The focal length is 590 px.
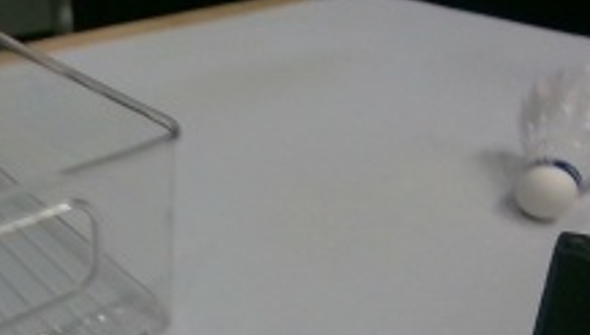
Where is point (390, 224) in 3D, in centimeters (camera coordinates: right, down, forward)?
(4.4, 2.8, 29.1)

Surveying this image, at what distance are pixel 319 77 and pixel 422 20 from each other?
0.227 m

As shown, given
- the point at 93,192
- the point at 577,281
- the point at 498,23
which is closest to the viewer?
the point at 577,281

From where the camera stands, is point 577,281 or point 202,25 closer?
point 577,281

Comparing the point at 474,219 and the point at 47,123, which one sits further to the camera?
the point at 474,219

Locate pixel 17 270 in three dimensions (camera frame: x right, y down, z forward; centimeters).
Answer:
(-11.4, 4.2, 22.5)

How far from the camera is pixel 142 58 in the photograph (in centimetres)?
47.5

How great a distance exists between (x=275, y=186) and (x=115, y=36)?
306mm

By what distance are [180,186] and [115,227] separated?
0.441 ft

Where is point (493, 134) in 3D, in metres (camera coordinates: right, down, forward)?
(0.123, -0.019, 0.405)

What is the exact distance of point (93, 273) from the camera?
0.168 metres

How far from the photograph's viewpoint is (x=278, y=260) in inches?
10.00

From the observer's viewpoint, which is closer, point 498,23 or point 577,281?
point 577,281

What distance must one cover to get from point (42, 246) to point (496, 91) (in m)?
0.361

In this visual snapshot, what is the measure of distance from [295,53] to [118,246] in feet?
1.237

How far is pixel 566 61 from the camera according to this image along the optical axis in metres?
0.561

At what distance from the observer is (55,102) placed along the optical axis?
0.220m

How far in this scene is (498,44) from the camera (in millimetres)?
594

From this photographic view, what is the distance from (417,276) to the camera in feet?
0.842

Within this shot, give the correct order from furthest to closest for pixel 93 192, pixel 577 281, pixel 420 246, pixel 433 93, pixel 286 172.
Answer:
pixel 433 93 > pixel 286 172 > pixel 420 246 > pixel 93 192 > pixel 577 281

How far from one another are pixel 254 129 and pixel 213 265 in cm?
14.5

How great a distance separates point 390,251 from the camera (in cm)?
27.1

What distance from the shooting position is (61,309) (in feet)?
0.534
